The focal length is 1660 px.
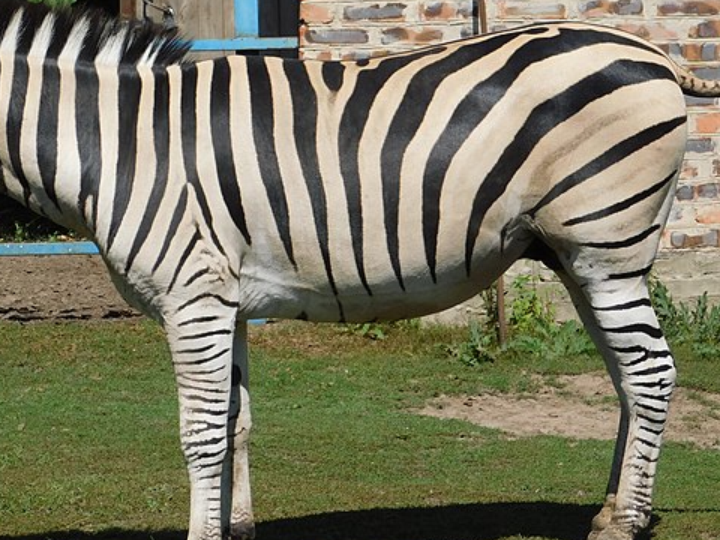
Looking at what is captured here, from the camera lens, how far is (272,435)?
8827mm

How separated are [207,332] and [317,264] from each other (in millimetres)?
513

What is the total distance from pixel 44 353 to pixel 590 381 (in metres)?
3.49

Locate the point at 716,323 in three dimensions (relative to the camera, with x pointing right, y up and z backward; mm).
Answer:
(2266, -341, -10686)

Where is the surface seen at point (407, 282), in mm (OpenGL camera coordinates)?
(182, -49, -6412)

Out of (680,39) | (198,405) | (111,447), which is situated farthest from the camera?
(680,39)

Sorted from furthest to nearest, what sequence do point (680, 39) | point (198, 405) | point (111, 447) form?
point (680, 39) → point (111, 447) → point (198, 405)

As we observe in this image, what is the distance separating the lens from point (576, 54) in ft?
21.1

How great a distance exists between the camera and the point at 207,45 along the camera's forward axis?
1069 centimetres

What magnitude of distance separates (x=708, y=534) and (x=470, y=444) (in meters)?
1.93

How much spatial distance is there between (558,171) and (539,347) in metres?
4.21

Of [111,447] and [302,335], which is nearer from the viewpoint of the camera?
[111,447]

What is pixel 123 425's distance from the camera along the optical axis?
29.7 ft

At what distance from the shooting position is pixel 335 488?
791cm

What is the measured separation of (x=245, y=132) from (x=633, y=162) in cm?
148

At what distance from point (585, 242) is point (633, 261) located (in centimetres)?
21

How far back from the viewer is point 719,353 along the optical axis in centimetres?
1040

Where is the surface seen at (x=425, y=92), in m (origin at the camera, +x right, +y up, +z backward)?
(0.25, 0.68, -6.43)

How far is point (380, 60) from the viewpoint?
21.9ft

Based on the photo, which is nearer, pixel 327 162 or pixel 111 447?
pixel 327 162

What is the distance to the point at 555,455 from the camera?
8.55 metres

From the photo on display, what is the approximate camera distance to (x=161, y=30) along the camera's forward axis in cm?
659

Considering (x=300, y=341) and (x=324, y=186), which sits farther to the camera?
(x=300, y=341)
